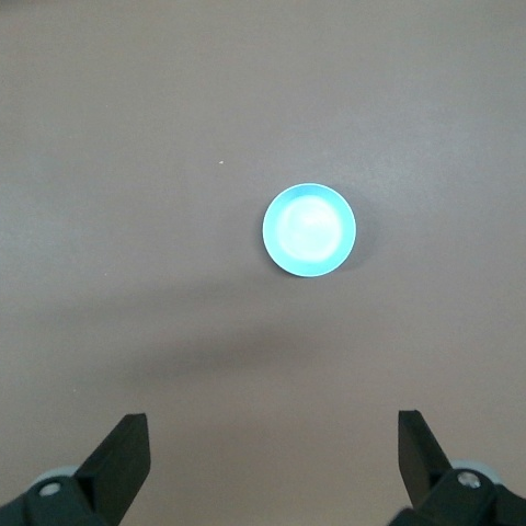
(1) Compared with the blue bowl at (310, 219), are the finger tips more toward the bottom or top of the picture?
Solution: Bottom.
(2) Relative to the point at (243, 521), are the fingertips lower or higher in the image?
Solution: Higher.
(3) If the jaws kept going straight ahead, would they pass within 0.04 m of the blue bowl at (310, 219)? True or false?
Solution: False.
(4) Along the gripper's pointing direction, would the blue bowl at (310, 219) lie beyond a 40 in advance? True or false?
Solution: False.
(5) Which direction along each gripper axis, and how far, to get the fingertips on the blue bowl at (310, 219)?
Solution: Right 0.027 m; up 0.072 m; forward 0.430 m.
